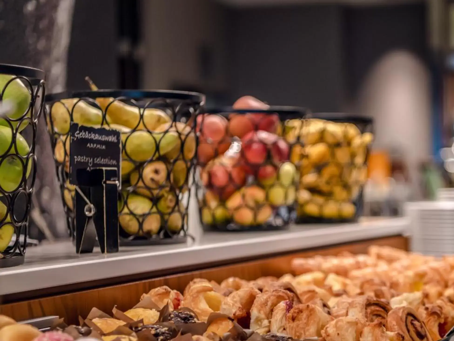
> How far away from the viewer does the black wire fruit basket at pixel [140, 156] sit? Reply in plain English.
The camera is separated from the black wire fruit basket at pixel [140, 156] by 2.0 m.
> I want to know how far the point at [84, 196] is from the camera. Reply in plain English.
The depth at the point at [84, 196] is 1.9 m.
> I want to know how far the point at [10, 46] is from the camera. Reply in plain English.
Relative to the camera, the point at [10, 46] sits at a depth of 2.5 m.
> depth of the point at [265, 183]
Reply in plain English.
The image puts the point at [265, 183] at a depth of 2.5 m.
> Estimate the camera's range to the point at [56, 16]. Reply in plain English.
The depth at the point at [56, 16] is 2.7 m.
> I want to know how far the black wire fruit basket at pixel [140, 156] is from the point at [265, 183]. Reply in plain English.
Straight-line distance, the black wire fruit basket at pixel [140, 156] to the point at [265, 183]: 0.5 m.
